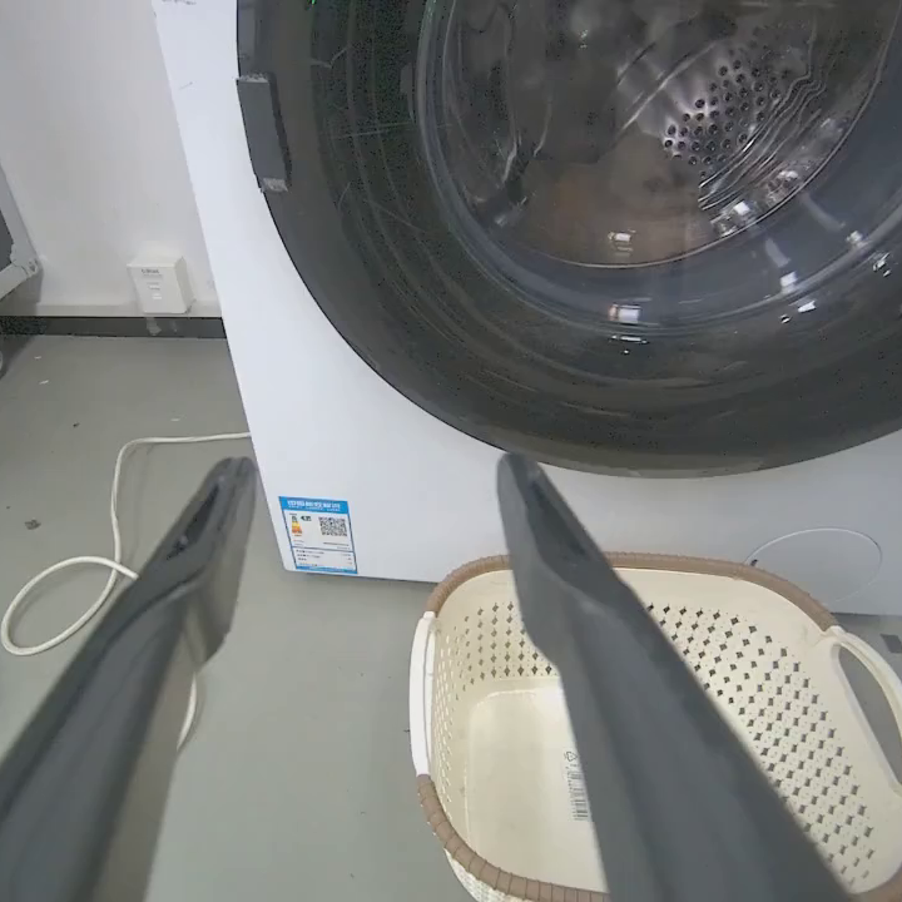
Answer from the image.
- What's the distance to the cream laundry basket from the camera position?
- 48.4 centimeters.
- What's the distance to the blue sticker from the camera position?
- 60.2 centimeters.
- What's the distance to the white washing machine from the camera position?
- 41.5 centimeters.
